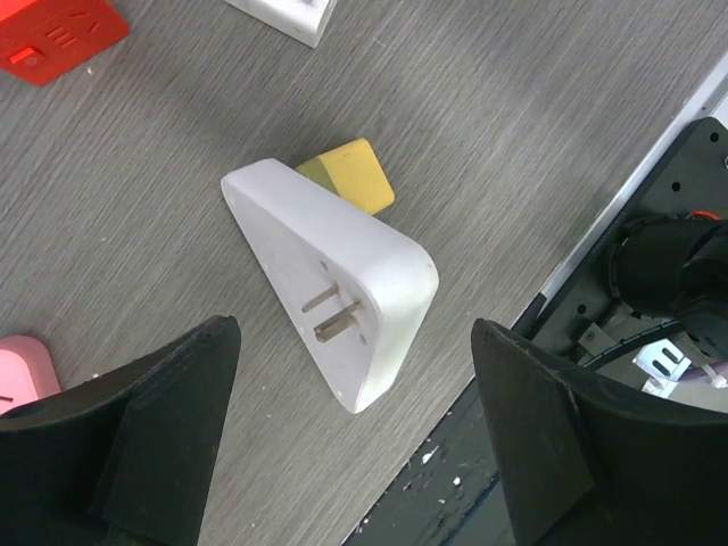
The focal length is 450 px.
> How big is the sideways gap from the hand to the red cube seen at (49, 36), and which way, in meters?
left by 0.142 m
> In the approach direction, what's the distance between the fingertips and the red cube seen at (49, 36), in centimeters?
about 13.6 cm
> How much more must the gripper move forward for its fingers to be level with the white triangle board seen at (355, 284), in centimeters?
about 2.1 cm
